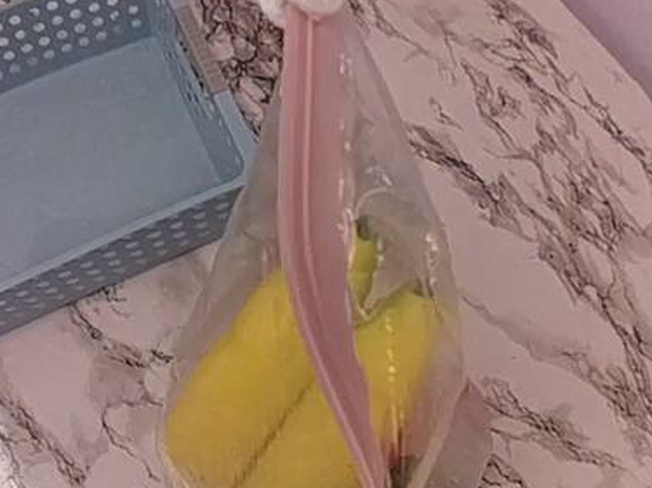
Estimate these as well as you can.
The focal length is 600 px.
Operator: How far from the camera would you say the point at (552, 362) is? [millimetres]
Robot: Roughly 407 millimetres from the viewpoint.
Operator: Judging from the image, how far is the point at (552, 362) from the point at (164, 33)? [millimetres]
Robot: approx 381 millimetres
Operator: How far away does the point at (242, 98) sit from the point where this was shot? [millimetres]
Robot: Maybe 457 millimetres.
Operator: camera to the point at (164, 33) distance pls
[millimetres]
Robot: Its depth is about 433 millimetres.
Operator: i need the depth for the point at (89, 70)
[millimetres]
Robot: It's roughly 446 millimetres from the lens.
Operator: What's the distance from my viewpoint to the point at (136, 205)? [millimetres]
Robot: Around 409 millimetres.
